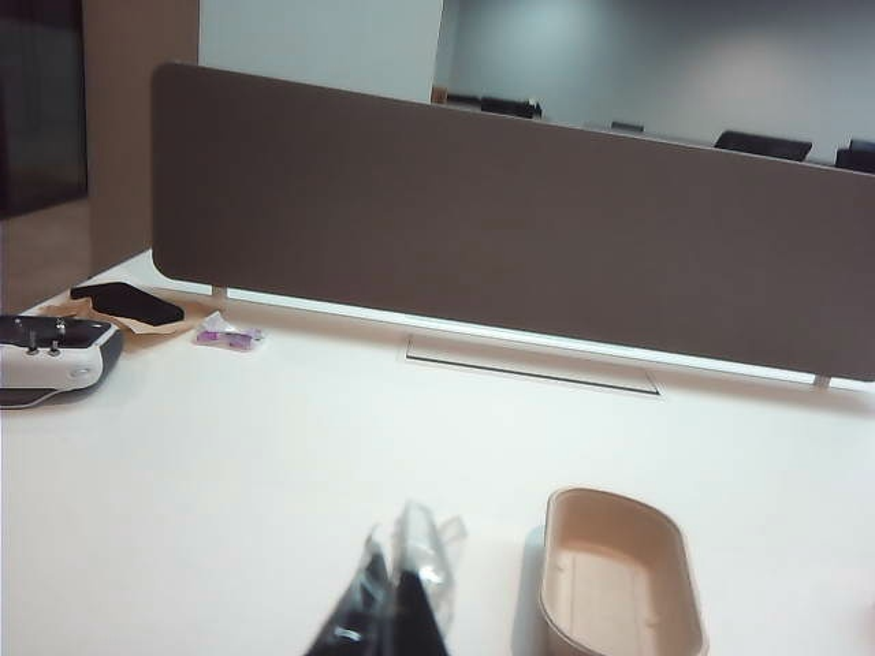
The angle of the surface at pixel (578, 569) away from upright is 87 deg.
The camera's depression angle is 20 deg.
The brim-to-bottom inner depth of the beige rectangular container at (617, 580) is 4.8 centimetres.
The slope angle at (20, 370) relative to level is 89 deg.
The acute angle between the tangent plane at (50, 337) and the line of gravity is 84 deg.
